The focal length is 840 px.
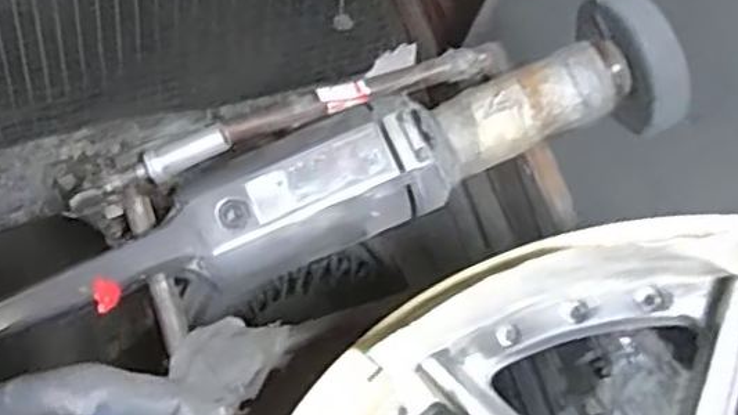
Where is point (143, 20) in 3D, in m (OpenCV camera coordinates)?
(-0.402, -0.334, 1.446)

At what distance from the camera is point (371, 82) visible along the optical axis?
701 mm

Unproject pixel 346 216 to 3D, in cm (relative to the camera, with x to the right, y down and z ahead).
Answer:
(-1.8, 0.6, 60.4)

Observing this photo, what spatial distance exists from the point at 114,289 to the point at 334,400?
0.19 meters

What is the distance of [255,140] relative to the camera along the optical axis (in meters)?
0.67

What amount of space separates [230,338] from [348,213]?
13.1cm

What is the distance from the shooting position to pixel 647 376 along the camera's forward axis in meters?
0.65

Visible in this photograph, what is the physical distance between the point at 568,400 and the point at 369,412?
0.21 meters

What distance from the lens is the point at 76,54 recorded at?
4.611 feet

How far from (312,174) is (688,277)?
0.812 ft

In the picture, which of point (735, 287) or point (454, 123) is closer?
point (735, 287)

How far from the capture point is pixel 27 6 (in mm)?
1384

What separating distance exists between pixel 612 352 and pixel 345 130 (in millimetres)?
258

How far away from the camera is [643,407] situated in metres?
0.64

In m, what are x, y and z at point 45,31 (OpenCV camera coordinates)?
(-0.564, -0.309, 1.392)

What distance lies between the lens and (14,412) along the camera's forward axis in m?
0.35

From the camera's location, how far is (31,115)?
136.8 cm

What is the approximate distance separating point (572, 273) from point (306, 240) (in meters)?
0.21

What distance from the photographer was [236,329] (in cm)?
63.1
